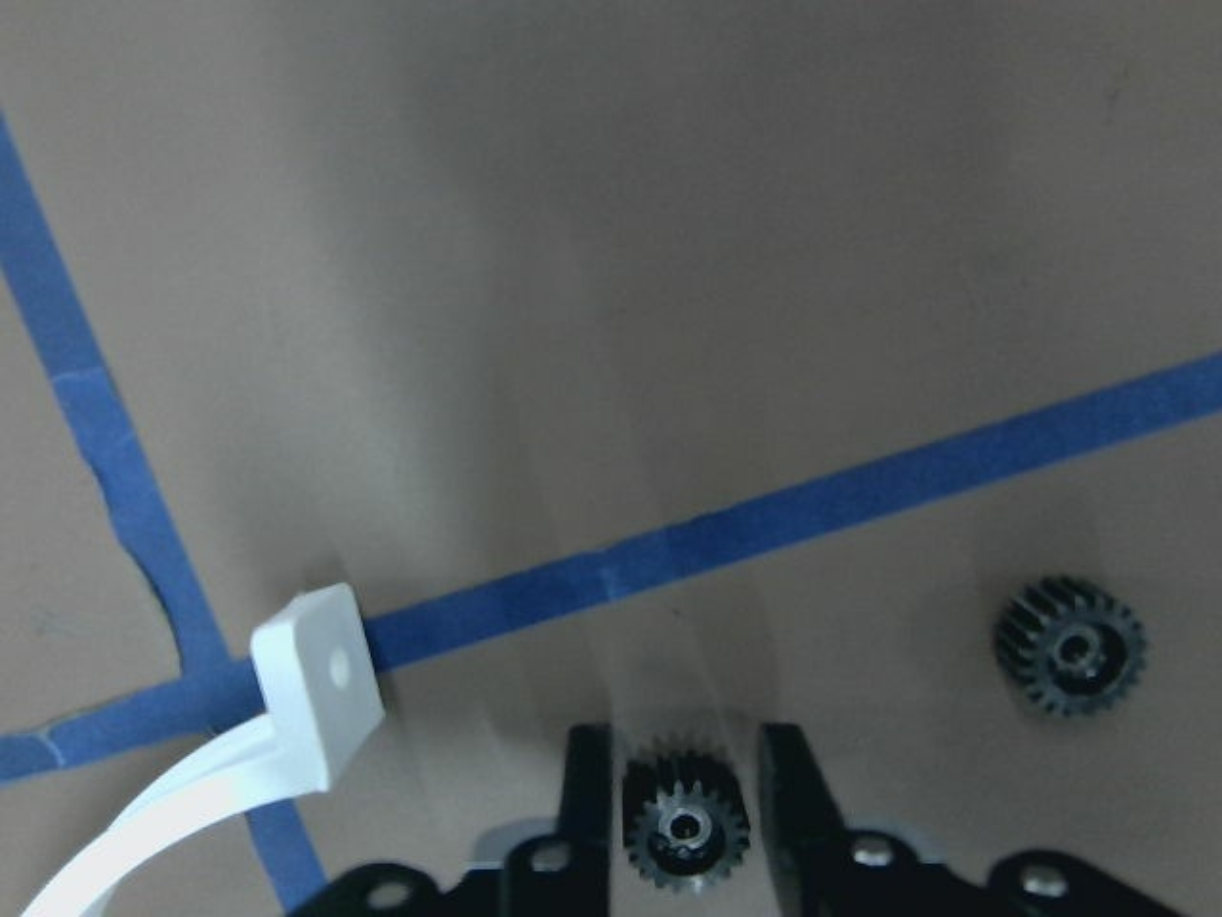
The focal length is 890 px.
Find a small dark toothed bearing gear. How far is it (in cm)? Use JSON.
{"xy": [1072, 644], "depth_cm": 15.0}
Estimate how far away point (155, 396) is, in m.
0.144
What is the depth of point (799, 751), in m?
0.145
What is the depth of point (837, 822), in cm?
12.3
